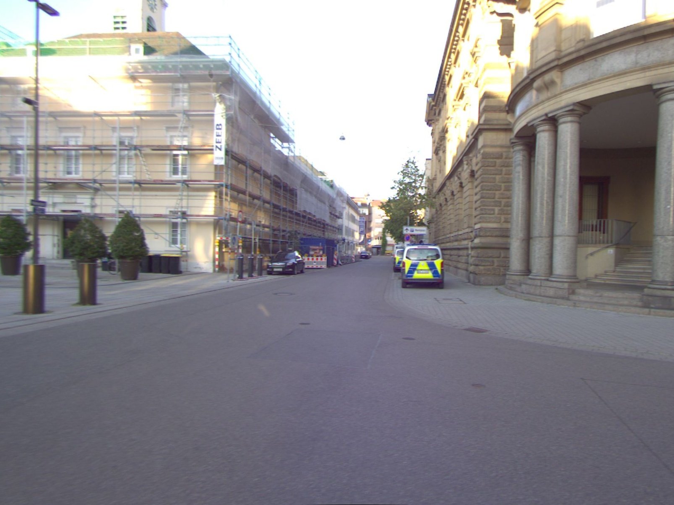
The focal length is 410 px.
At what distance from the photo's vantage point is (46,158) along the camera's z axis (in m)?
27.6

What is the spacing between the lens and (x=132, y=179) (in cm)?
2587

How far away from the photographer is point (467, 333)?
318 inches

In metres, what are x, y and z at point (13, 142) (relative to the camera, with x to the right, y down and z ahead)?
(-21.04, -6.94, 28.35)

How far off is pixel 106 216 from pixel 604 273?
27.6 m

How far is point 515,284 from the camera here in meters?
14.7

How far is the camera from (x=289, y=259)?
85.6 feet

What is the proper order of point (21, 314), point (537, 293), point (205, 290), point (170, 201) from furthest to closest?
point (170, 201)
point (205, 290)
point (537, 293)
point (21, 314)

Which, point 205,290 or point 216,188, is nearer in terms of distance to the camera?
point 205,290

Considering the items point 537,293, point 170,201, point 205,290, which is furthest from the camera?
point 170,201

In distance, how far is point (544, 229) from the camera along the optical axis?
1362 centimetres

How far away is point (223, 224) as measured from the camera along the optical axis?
28.4m

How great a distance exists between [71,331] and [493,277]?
56.5 ft

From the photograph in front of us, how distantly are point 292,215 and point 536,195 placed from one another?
119ft

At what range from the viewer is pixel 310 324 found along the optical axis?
28.2 ft

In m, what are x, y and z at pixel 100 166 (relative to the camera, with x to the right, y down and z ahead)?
(-14.81, -5.22, 27.05)

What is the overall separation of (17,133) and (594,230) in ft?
114

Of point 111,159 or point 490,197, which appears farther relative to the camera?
point 111,159

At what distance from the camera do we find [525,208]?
1703cm

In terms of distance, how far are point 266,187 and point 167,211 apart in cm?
1264

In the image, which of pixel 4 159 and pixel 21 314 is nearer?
pixel 21 314

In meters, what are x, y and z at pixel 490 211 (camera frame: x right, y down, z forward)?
(7.38, -1.90, 19.59)

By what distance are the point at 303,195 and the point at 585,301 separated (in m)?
37.9
